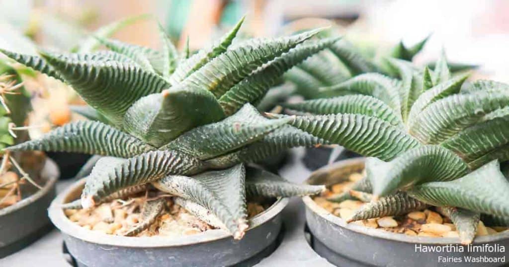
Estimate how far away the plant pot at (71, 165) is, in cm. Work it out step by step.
Endpoints: (46, 153), (91, 155)
True size ≈ 2.0 cm
Size in pixels = sqrt((91 - 46)^2 + (155 - 153)^2) = 45 px
Focal length ≈ 740 px
Depth = focal length * true size / size in pixels = 740 * 2.0 / 45 = 32.9 cm
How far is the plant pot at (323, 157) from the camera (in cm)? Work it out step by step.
Endpoints: (301, 161), (361, 155)
True size ≈ 2.6 cm
Size in pixels = sqrt((361 - 301)^2 + (161 - 155)^2) = 60 px
Depth = focal length * true size / size in pixels = 740 * 2.6 / 60 = 32.1 cm
